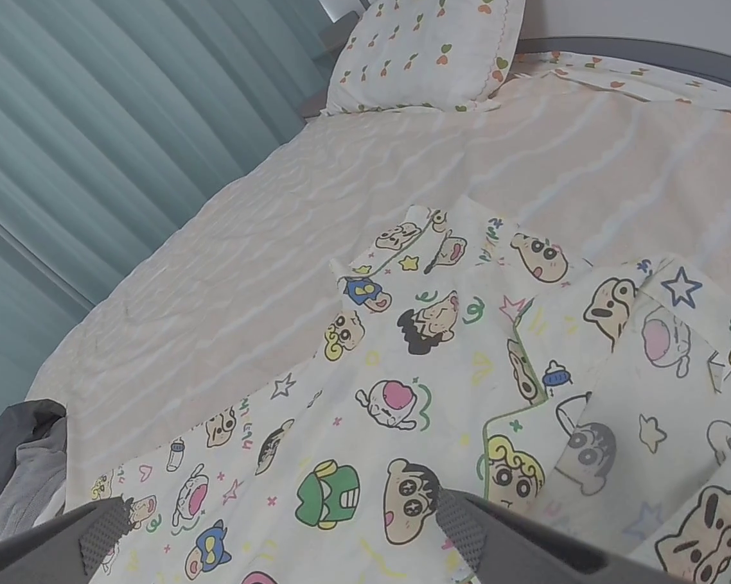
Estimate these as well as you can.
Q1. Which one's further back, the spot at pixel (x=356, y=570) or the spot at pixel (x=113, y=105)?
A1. spot at pixel (x=113, y=105)

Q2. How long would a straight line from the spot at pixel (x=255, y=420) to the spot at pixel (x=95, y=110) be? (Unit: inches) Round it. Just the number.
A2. 57

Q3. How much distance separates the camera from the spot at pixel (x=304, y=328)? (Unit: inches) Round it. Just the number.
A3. 14

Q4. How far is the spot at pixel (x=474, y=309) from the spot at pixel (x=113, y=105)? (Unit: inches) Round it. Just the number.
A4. 59

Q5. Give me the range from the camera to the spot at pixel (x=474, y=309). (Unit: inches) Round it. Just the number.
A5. 9

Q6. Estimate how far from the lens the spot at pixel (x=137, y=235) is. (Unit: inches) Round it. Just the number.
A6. 49

